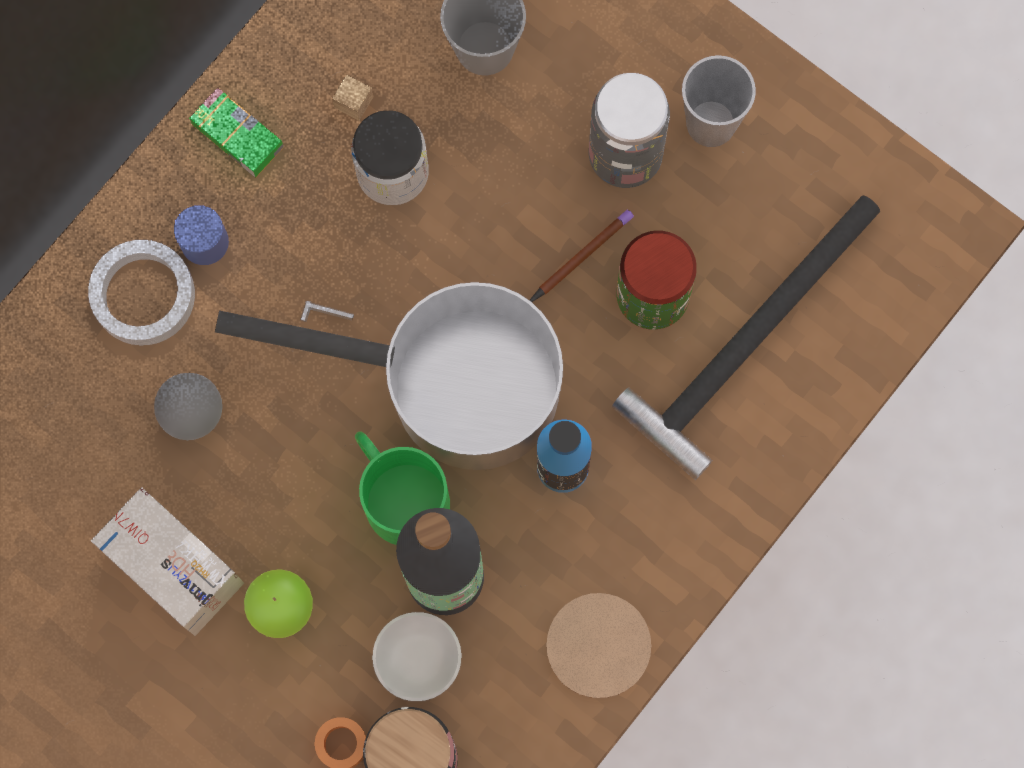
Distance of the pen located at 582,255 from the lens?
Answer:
Roughly 7.8 feet
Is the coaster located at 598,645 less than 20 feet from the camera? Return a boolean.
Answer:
True
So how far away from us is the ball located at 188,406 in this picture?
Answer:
Roughly 7.5 feet
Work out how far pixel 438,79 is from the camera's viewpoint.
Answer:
Roughly 8.0 feet
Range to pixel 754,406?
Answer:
Roughly 7.7 feet
